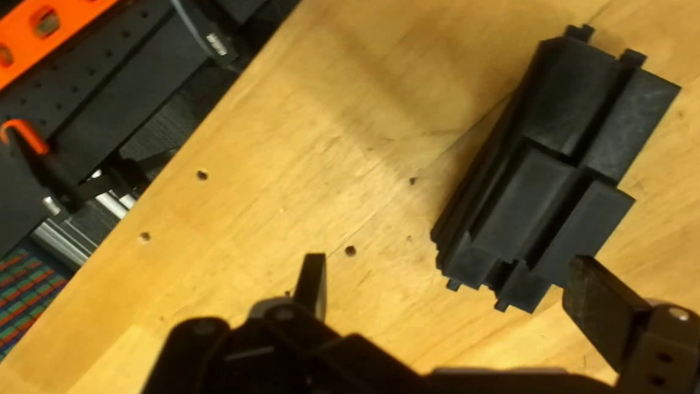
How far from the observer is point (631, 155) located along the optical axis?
0.242 meters

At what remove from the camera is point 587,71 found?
24.0cm

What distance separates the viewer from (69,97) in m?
0.436

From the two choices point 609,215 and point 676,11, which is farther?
point 676,11

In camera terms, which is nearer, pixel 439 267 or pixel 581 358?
pixel 439 267

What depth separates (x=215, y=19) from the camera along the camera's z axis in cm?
36.1

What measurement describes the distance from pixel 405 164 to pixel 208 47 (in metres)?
0.184

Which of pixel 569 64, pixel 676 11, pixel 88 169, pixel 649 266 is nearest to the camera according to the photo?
pixel 569 64

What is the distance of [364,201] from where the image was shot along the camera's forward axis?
13.67 inches

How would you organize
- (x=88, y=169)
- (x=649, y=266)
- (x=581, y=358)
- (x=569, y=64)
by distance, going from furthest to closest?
(x=88, y=169), (x=581, y=358), (x=649, y=266), (x=569, y=64)

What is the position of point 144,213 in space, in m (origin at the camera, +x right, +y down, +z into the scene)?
(-0.170, 0.014, 0.376)

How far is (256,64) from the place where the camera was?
324 millimetres

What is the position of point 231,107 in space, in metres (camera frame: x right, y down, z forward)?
(-0.088, -0.066, 0.337)

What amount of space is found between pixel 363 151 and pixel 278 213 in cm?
8.6

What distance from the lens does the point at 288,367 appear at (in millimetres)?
113

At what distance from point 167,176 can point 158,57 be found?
12.4 cm

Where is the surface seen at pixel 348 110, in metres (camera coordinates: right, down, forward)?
(-0.001, -0.063, 0.326)

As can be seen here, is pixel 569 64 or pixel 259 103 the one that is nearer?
pixel 569 64

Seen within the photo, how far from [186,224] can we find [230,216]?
0.131 ft

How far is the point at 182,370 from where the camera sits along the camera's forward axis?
3.58 inches

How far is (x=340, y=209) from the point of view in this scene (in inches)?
13.84

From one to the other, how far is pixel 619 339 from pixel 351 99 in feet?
0.784

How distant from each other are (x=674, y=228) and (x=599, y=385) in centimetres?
29.9
